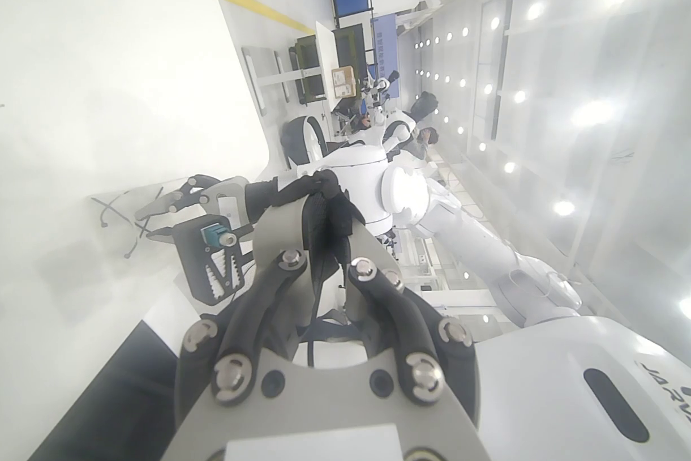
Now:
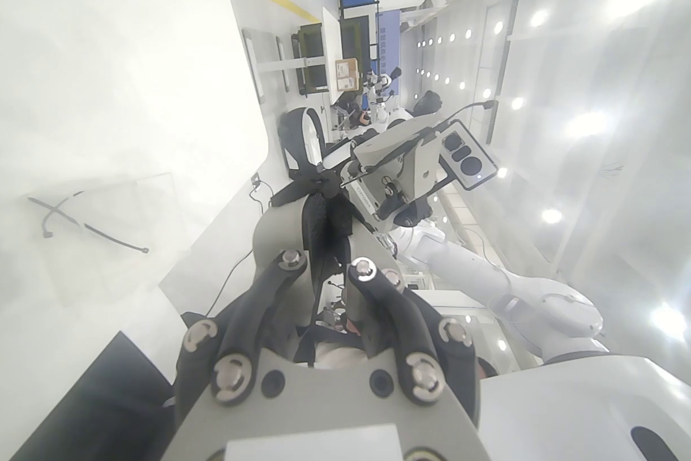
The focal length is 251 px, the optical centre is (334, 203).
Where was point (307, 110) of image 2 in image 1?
[308, 118]
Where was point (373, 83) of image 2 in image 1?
[370, 88]
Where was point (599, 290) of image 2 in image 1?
[618, 281]
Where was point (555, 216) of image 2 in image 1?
[567, 208]
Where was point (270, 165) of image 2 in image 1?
[273, 170]
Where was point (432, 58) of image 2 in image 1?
[431, 58]
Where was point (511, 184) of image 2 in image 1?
[520, 178]
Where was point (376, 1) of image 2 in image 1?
[370, 8]
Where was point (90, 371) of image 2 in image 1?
[119, 360]
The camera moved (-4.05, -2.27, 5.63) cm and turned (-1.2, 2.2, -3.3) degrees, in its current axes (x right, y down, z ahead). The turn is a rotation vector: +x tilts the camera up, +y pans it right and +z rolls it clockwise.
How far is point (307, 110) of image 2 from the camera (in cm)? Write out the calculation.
Match in image 1: (308, 118)
Lens distortion: small
With the camera's turn undone = (308, 118) rotated by (1.2, -2.2, 3.3) degrees = (303, 110)
Shift in x = 303 - 307 = -4 px, too small to triangulate
Estimated depth ≈ 226.2 cm
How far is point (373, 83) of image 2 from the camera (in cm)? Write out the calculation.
Match in image 1: (370, 88)
Lens distortion: small
With the camera's turn undone = (370, 88) rotated by (1.2, -2.2, 3.3) degrees = (367, 84)
Shift in x = 367 - 373 = -6 px, too small to triangulate
Estimated depth ≈ 235.4 cm
